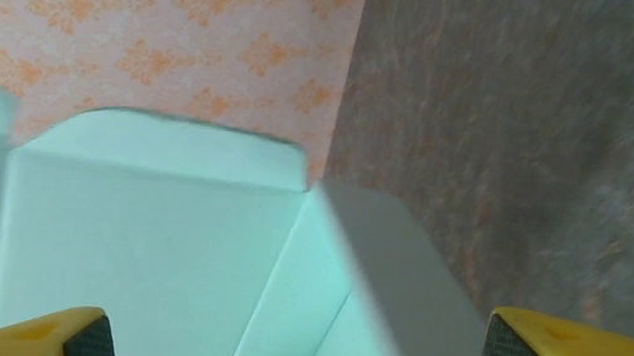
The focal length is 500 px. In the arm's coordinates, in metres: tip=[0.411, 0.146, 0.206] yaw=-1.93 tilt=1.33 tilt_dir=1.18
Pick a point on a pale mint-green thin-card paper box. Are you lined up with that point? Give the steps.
Pale mint-green thin-card paper box: at (281, 306)
Going straight down, the gripper lands: right of the image
Error right in the image ≈ -0.093 m
Error up in the image ≈ -0.081 m
Image right, in the arm's axes = (cos(yaw), sin(yaw)) = (cos(-1.93), sin(-1.93)) = (-0.352, -0.936)
Image up, in the arm's axes = (-sin(yaw), cos(yaw)) = (0.936, -0.352)
Move = error right · image right + error up · image up = -0.093 · (-0.352, -0.936) + (-0.081) · (0.936, -0.352) = (-0.043, 0.116) m
Goal = tip + move = (0.411, 0.146) + (-0.043, 0.116) = (0.368, 0.262) m
Distance to move = √((-0.043)² + 0.116²) = 0.124 m
Lined up (within 0.02 m)? 0.124 ≥ 0.02, so no
